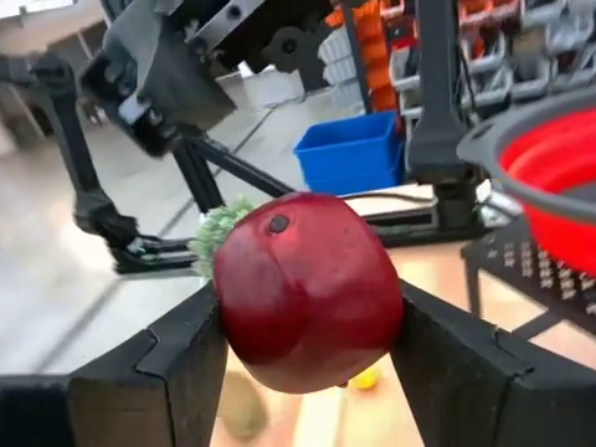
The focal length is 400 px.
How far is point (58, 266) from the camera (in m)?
3.234
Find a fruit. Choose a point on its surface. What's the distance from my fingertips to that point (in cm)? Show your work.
Where the fingertips would meet: at (303, 294), depth ~ 10.9 cm
Fruit: at (306, 278), depth ~ 7.9 cm
Ahead = object depth - fingertip depth = 7.9 - 10.9 = -3.0 cm
Right of the fingertips ~ -0.2 cm
Down from the fingertips ~ -0.8 cm
Straight-line distance = sqrt(ahead**2 + right**2 + down**2) = sqrt((-3.0)**2 + (-0.2)**2 + (-0.8)**2) = 3.1 cm
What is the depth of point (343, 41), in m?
2.556
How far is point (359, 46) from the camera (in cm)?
247.7
